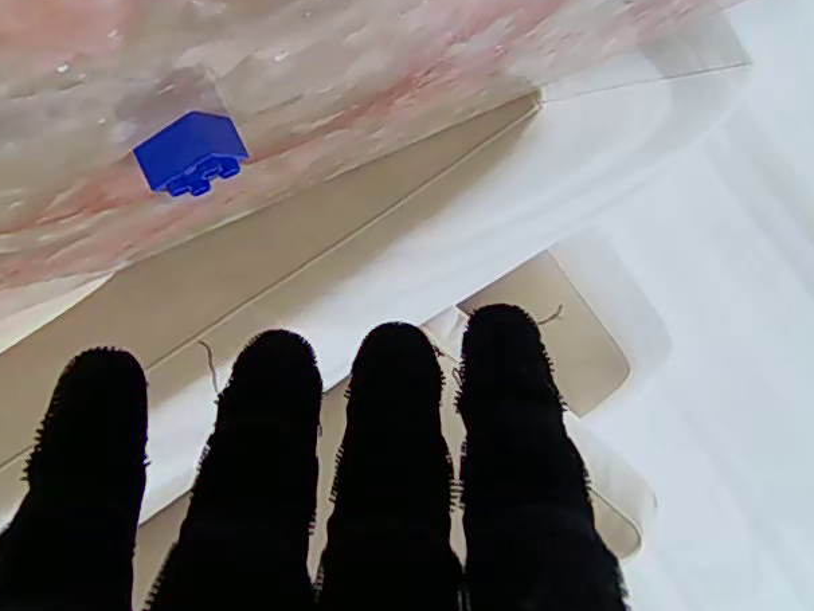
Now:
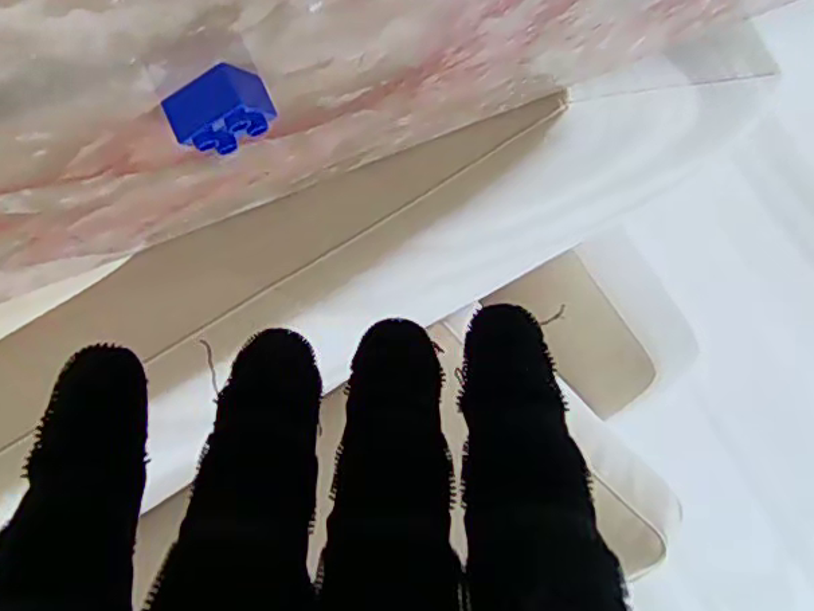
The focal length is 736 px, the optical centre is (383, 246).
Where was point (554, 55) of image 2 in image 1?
[525, 64]
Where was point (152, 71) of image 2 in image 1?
[123, 127]
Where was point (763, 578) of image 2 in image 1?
[735, 562]
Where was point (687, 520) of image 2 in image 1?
[662, 512]
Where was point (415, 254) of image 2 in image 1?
[396, 260]
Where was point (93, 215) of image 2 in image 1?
[72, 247]
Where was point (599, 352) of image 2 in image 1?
[578, 350]
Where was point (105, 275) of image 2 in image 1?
[90, 292]
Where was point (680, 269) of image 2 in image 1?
[653, 265]
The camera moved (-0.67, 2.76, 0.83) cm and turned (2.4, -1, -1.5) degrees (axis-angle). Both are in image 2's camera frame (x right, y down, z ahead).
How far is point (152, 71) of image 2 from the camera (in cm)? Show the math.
In image 1: (123, 127)
Lens distortion: small
With the camera's turn undone = (123, 127) rotated by (-2.4, 1, 1.5) degrees = (142, 153)
Shift in y = 153 − 71 = 82 px
Pixels from centre = 153 − 246 = -93 px
Depth = (focal length × move down − pixels from centre × move ahead) ÷ shift = (736 × 2.76 − (-93) × 0.83) ÷ 82 = (2031.36 − (-77.19)) ÷ 82 = 2108.55 ÷ 82 = 25.7 cm
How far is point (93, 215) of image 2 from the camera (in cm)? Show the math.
In image 1: (72, 247)
Lens distortion: small
With the camera's turn undone = (72, 247) rotated by (-2.4, 1, 1.5) degrees = (86, 270)
Shift in y = 270 − 215 = 55 px
Pixels from centre = 270 − 246 = 24 px
Depth = (focal length × move down − pixels from centre × move ahead) ÷ shift = (736 × 2.76 − 24 × 0.83) ÷ 55 = (2031.36 − 19.92) ÷ 55 = 2011.44 ÷ 55 = 36.6 cm
